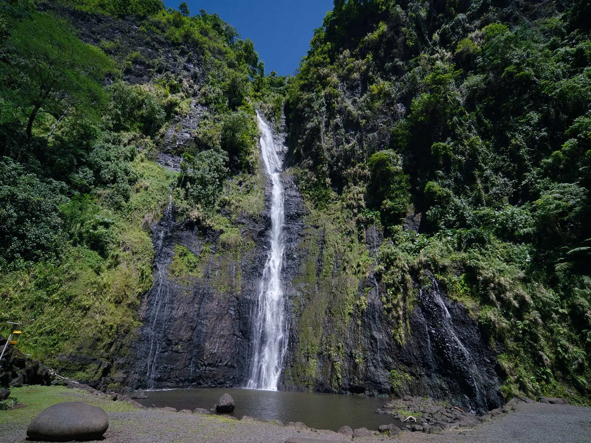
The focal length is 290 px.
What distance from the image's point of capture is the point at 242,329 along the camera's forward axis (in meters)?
18.2

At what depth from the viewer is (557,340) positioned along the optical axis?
1130 cm

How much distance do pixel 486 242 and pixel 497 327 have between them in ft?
14.7

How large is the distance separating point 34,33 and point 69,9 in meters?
21.5

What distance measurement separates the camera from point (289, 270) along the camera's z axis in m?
20.8

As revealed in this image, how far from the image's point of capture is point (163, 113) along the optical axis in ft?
82.5

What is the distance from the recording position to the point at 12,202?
13.2 m

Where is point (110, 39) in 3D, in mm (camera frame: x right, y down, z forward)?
(-19513, -19250, 31094)

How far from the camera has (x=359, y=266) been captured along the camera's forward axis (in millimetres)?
18484

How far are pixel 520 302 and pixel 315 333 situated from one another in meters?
10.2

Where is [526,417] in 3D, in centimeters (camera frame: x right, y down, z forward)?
(706, 601, 902)

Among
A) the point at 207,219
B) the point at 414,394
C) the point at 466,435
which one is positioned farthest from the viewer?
the point at 207,219

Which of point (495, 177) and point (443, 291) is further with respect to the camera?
point (495, 177)

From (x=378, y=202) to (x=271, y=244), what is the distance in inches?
330

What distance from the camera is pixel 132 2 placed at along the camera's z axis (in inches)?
1346

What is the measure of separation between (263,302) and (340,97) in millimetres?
19752

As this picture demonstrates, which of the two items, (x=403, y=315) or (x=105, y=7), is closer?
(x=403, y=315)

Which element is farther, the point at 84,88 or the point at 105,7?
the point at 105,7

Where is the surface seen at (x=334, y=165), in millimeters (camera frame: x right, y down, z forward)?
(3194, -4600, 24188)

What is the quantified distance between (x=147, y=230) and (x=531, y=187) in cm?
2233

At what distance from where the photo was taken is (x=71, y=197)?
16531 millimetres

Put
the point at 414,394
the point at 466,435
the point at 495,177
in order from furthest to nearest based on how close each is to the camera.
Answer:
1. the point at 495,177
2. the point at 414,394
3. the point at 466,435

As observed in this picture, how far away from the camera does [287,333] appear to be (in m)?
18.2
